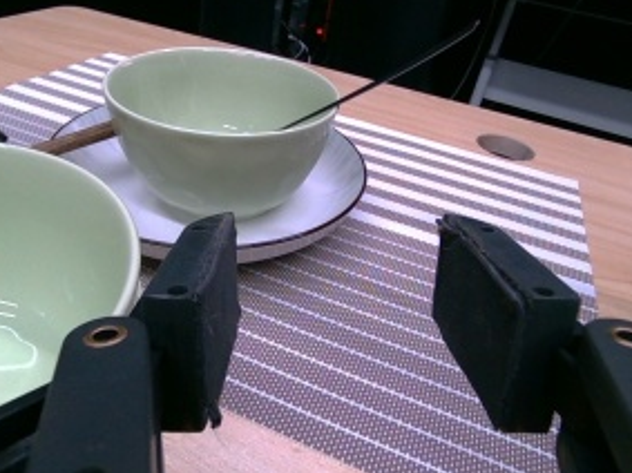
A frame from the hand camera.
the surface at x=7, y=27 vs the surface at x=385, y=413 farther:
the surface at x=7, y=27
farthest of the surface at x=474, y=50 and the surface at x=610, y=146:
the surface at x=474, y=50
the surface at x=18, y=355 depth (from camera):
15.9 centimeters
